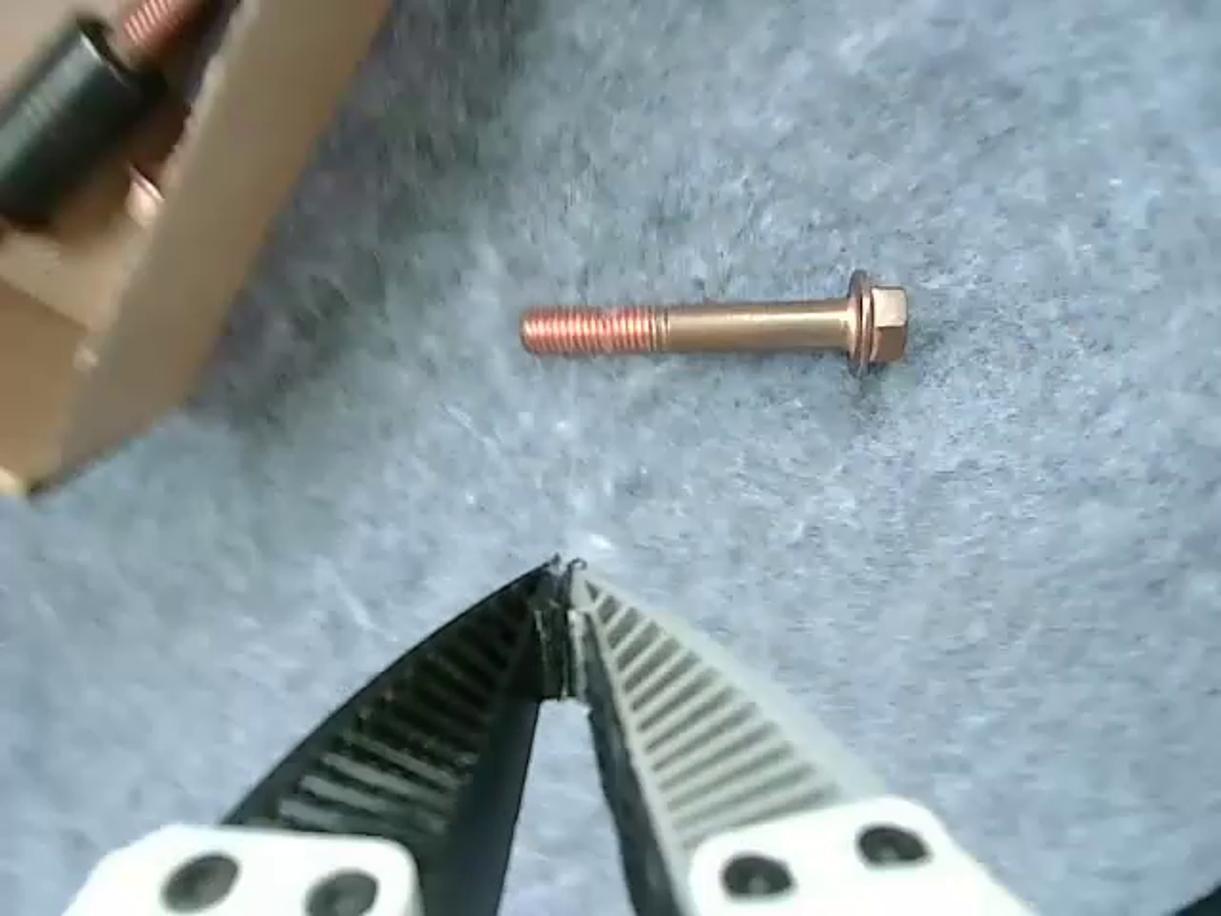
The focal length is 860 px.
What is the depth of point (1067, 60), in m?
0.15
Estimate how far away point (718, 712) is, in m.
0.10
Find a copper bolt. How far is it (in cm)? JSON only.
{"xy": [718, 327], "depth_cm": 17.1}
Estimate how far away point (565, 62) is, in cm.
15.9
